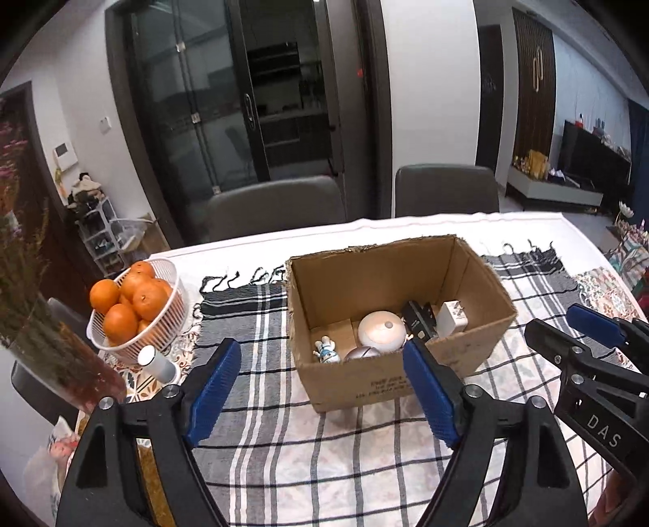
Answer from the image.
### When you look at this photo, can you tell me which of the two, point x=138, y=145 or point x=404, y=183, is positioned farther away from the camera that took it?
Point x=138, y=145.

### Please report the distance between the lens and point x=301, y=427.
28.4 centimetres.

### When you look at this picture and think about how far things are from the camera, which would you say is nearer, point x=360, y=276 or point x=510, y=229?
Point x=360, y=276.

